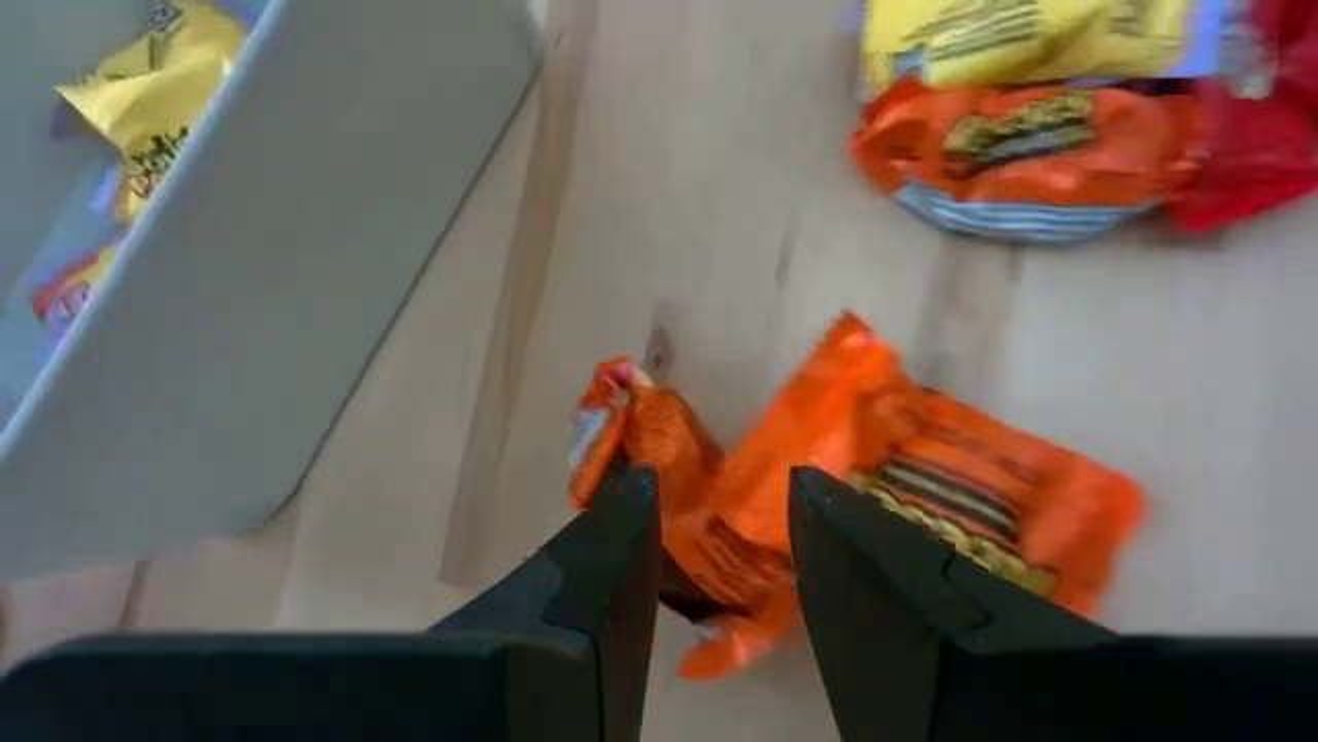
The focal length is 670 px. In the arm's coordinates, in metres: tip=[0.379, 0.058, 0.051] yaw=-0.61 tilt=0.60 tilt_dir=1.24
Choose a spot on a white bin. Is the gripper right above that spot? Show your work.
White bin: at (167, 415)
Spot straight below the gripper: (741, 502)
Offset right in the picture ≈ -0.109 m
Offset up in the picture ≈ 0.016 m
Picture right, in the arm's axes = (cos(yaw), sin(yaw)) = (cos(-0.61), sin(-0.61)) = (0.820, -0.573)
Picture up, in the arm's axes = (-sin(yaw), cos(yaw)) = (0.573, 0.820)
Move = offset right × picture right + offset up × picture up = -0.109 × (0.820, -0.573) + 0.016 × (0.573, 0.820) = (-0.080, 0.076) m
New position = tip + move = (0.379, 0.058) + (-0.080, 0.076) = (0.299, 0.134) m
Distance to move = √((-0.080)² + 0.076²) = 0.110 m
Lined up (within 0.02 m)? 0.110 ≥ 0.02, so no
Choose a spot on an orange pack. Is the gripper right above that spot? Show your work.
Orange pack: at (1018, 163)
Spot straight below the gripper: (741, 502)
Offset right in the picture ≈ 0.064 m
Offset up in the picture ≈ 0.075 m
Picture right, in the arm's axes = (cos(yaw), sin(yaw)) = (cos(-0.61), sin(-0.61)) = (0.820, -0.573)
Picture up, in the arm's axes = (-sin(yaw), cos(yaw)) = (0.573, 0.820)
Move = offset right × picture right + offset up × picture up = 0.064 × (0.820, -0.573) + 0.075 × (0.573, 0.820) = (0.095, 0.025) m
New position = tip + move = (0.379, 0.058) + (0.095, 0.025) = (0.474, 0.083) m
Distance to move = √(0.095² + 0.025²) = 0.098 m
Lined up (within 0.02 m)? 0.098 ≥ 0.02, so no
